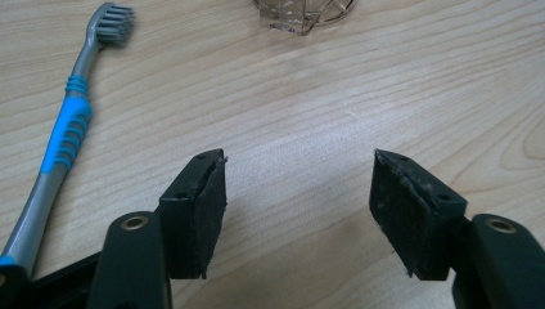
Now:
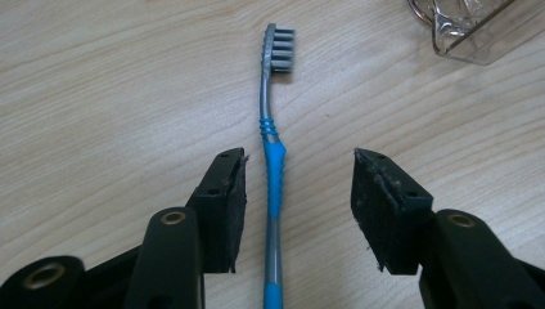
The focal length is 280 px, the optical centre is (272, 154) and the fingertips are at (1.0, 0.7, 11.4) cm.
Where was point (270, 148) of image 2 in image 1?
[68, 102]
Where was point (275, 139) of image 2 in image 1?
[78, 95]
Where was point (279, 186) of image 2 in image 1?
[63, 139]
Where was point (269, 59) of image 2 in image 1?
[95, 26]
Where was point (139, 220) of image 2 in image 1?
out of view
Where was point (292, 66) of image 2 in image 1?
[126, 40]
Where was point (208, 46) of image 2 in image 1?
[46, 24]
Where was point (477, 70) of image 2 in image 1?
[312, 51]
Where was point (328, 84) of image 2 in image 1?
[162, 57]
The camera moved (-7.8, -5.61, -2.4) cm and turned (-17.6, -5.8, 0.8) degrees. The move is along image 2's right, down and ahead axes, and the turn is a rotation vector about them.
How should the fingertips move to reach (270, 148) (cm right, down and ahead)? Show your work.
Match in image 1: (68, 102)
Lens distortion: small
Corrected for the turn = (68, 102) rotated by (17.6, 5.8, -0.8) degrees = (89, 15)
Disparity in x = 89 - 270 = -181 px
Pixels from centre = 89 - 272 = -183 px
Depth = (focal length * move right - pixels from centre * move ahead) / disparity = (280 * (-7.8) - (-183) * (-2.4)) / (-181) = (-2184 - 439.2) / (-181) = -2623.2 / (-181) = 14.5 cm
Right of the camera = (x - centre x) * depth / focal length = (270 - 272) * 14.5 / 280 = -0.1 cm
Down from the camera = (y - centre y) * depth / focal length = (148 - 154) * 14.5 / 280 = -0.3 cm
Offset = (right, down, depth) - fingertips = (-0.1, -0.3, 14.5) - (1.0, 0.7, 11.4) = (-1.1, -1.0, 3.1) cm
Between the fingers? no
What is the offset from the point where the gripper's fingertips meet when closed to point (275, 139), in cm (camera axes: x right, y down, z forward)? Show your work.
Match in image 1: (78, 95)
Lens distortion: small
Corrected for the turn = (78, 95) rotated by (17.6, 5.8, -0.8) degrees = (97, 6)
Disparity in x = 97 - 275 = -178 px
Pixels from centre = 97 - 272 = -175 px
Depth = (focal length * move right - pixels from centre * move ahead) / disparity = (280 * (-7.8) - (-175) * (-2.4)) / (-178) = (-2184 - 420) / (-178) = -2604 / (-178) = 14.6 cm
Right of the camera = (x - centre x) * depth / focal length = (275 - 272) * 14.6 / 280 = 0.2 cm
Down from the camera = (y - centre y) * depth / focal length = (139 - 154) * 14.6 / 280 = -0.8 cm
Offset = (right, down, depth) - fingertips = (0.2, -0.8, 14.6) - (1.0, 0.7, 11.4) = (-0.8, -1.5, 3.2) cm
Between the fingers? no
